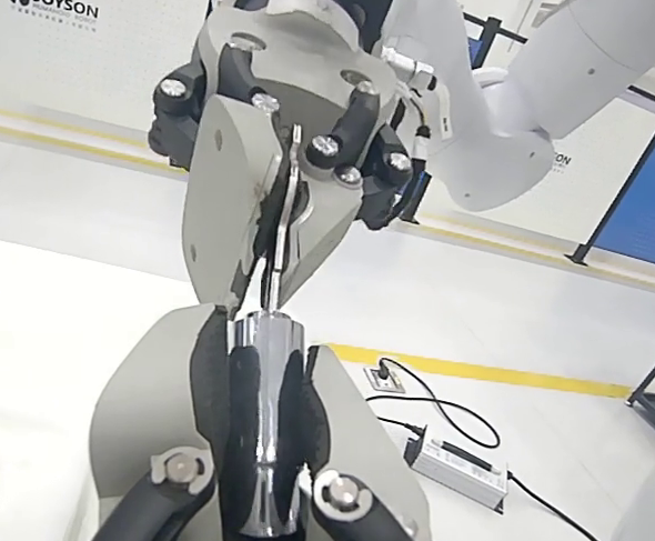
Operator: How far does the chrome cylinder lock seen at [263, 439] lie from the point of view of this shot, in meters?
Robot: 0.105m.
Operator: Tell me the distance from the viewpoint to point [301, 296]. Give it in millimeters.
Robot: 2095mm.
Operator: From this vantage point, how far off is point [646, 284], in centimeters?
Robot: 392.6cm.
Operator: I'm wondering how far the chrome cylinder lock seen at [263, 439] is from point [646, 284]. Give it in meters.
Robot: 4.424m.
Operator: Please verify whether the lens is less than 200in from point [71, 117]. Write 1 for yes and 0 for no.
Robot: 1
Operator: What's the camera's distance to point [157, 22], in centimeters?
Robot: 271.3cm.
